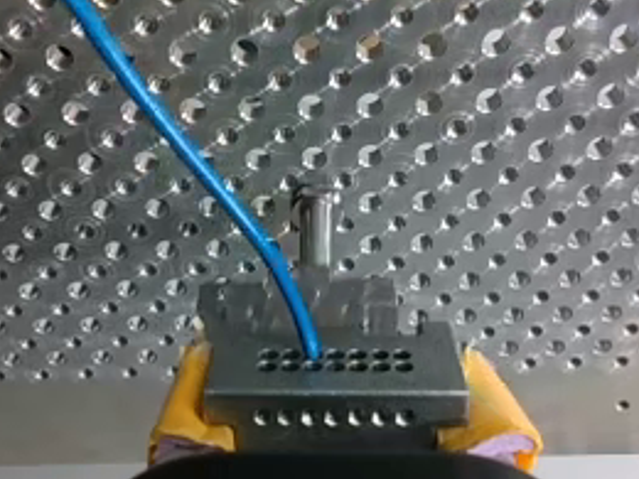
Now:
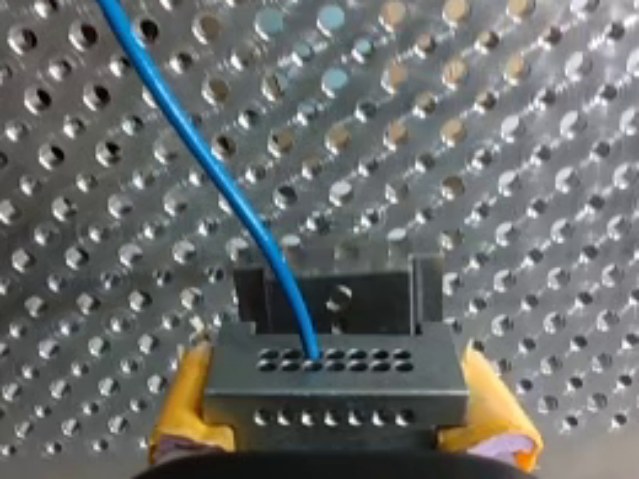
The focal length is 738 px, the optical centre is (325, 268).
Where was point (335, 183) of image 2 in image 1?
[308, 147]
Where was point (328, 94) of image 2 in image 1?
[300, 62]
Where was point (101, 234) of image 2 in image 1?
[74, 188]
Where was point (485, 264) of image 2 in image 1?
[455, 226]
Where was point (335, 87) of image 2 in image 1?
[308, 55]
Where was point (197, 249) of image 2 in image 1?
[171, 205]
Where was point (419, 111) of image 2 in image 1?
[394, 81]
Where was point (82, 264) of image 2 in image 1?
[56, 215]
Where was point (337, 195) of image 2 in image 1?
[310, 159]
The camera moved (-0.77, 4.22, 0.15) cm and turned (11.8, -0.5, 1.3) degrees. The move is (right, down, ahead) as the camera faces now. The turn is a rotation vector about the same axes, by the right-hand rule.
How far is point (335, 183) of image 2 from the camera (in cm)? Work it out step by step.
Same point in image 1: (308, 147)
Lens distortion: small
Corrected for the turn = (308, 147) rotated by (-11.8, 0.5, -1.3) degrees = (314, 300)
Disparity in y = 300 - 183 = 117 px
Pixels from centre = 300 - 268 = 32 px
Depth = (focal length · move down - pixels from centre · move ahead) / disparity = (738 · 4.22 - 32 · 0.15) / 117 = (3114.36 - 4.8) / 117 = 3109.56 / 117 = 26.6 cm
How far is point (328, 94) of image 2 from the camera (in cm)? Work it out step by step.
Same point in image 1: (300, 62)
Lens distortion: small
Corrected for the turn = (300, 62) rotated by (-11.8, 0.5, -1.3) degrees = (304, 220)
Disparity in y = 220 - 94 = 126 px
Pixels from centre = 220 - 268 = -48 px
Depth = (focal length · move down - pixels from centre · move ahead) / disparity = (738 · 4.22 - (-48) · 0.15) / 126 = (3114.36 - (-7.2)) / 126 = 3121.56 / 126 = 24.8 cm
